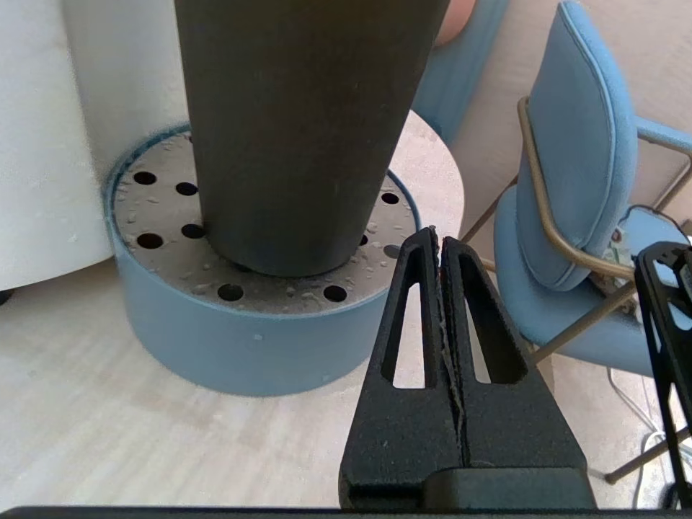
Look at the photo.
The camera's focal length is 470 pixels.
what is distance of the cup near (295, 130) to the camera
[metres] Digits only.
0.138

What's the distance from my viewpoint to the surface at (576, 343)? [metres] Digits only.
0.756

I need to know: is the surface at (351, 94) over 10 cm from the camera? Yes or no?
Yes

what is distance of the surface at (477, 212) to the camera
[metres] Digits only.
1.291

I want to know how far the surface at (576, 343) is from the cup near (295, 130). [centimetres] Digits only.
76.1

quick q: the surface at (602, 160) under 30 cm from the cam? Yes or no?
No

